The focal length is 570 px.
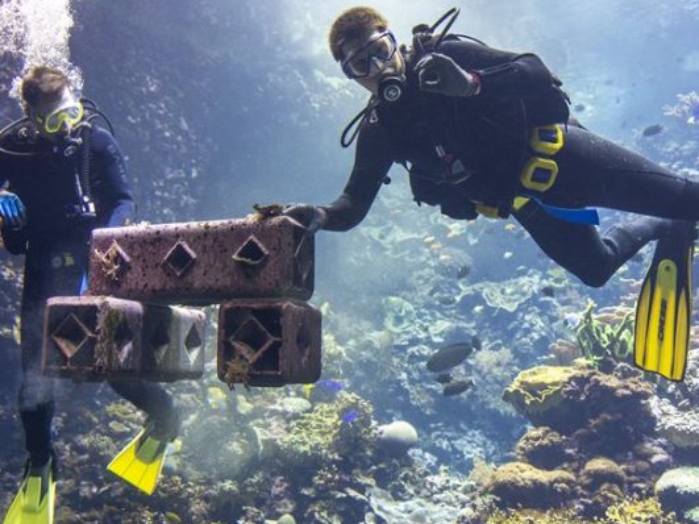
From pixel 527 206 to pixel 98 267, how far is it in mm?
3439

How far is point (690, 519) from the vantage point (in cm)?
685

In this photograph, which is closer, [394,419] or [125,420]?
[125,420]

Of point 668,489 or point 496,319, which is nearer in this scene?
point 668,489

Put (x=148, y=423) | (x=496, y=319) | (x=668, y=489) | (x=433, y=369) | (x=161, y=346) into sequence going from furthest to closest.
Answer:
(x=496, y=319) > (x=433, y=369) > (x=668, y=489) > (x=148, y=423) > (x=161, y=346)

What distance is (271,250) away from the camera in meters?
2.76

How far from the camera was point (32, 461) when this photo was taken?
164 inches

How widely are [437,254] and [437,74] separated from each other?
17199 mm

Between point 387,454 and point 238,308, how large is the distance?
743 centimetres

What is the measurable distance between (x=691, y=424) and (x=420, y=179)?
5.93 m

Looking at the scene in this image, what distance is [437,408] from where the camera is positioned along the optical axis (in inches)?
594

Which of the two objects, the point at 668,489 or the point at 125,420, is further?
the point at 125,420

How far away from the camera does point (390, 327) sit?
1757cm

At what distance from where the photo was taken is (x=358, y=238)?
20867 mm

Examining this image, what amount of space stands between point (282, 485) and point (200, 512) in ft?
4.37

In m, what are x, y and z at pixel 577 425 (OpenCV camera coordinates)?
(3.14, 2.29, 8.38)

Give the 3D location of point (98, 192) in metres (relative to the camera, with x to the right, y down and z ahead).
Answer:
(-2.04, -0.56, 4.43)

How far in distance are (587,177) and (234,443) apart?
6.15 m

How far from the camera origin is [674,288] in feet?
18.2

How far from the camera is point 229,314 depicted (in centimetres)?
277

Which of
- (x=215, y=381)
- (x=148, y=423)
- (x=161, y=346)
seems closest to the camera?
(x=161, y=346)

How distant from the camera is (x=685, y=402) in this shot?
28.6ft

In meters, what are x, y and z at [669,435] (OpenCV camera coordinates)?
(4.19, 2.29, 8.08)
